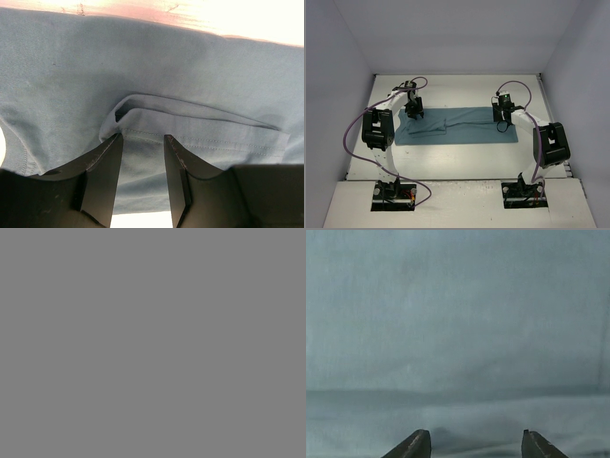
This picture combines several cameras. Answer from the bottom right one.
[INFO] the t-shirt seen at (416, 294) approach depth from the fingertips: 6 cm
